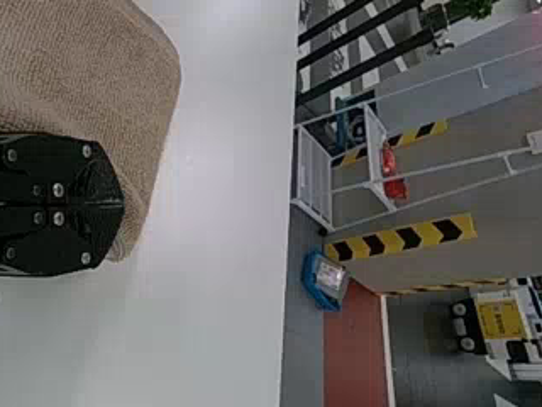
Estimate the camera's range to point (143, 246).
Looks like 0.9 feet.
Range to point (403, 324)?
The camera is 10.5 feet from point (403, 324).
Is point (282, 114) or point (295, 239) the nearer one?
Point (282, 114) is in front.
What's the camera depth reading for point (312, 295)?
Approximately 6.7 feet.
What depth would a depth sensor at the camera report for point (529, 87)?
I'd estimate 6.4 feet.
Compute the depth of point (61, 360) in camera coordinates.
0.7 feet or so.
